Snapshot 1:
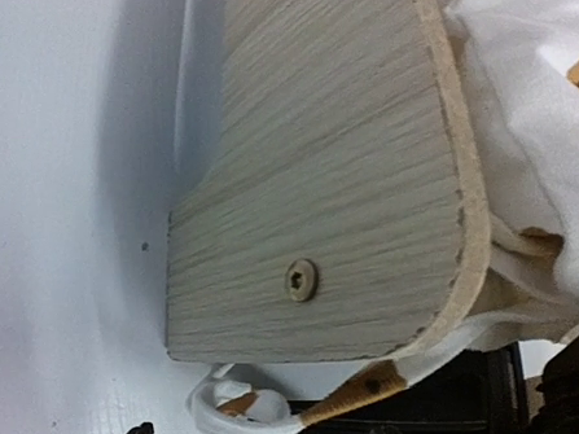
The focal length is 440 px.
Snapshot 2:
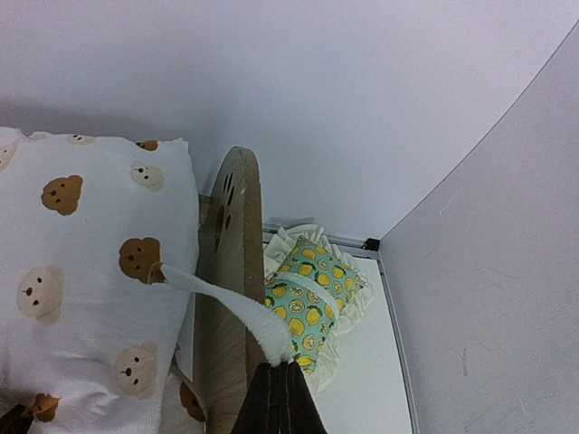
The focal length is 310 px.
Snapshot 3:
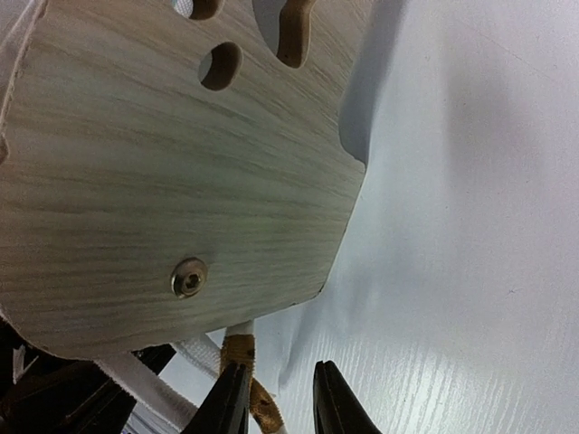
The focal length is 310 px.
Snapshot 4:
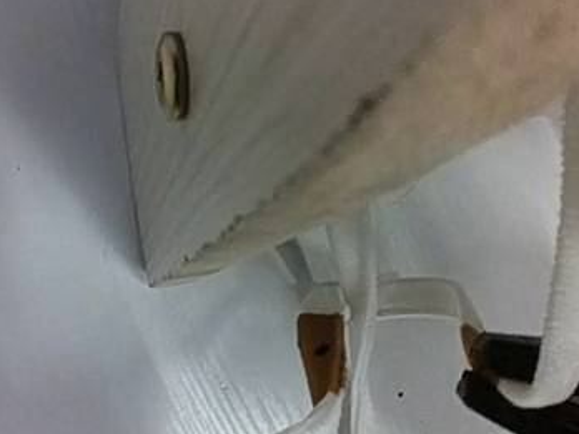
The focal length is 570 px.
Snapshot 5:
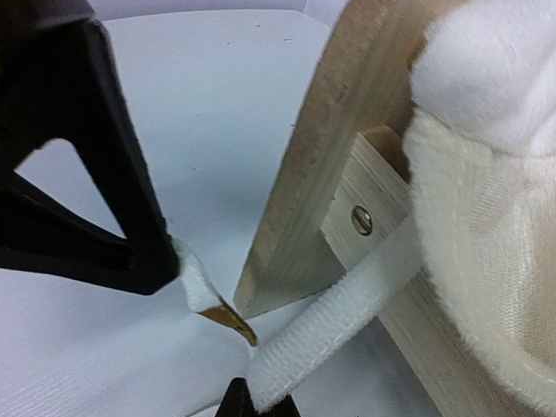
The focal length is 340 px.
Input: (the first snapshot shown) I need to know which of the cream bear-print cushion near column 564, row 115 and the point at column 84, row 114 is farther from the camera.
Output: The point at column 84, row 114
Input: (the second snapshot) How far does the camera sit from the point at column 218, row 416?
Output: 17.2 cm
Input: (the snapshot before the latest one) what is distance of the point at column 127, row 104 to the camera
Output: 15.8 cm
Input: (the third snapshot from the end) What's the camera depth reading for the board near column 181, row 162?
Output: 6.7 cm
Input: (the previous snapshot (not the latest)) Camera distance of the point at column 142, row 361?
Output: 15.5 cm
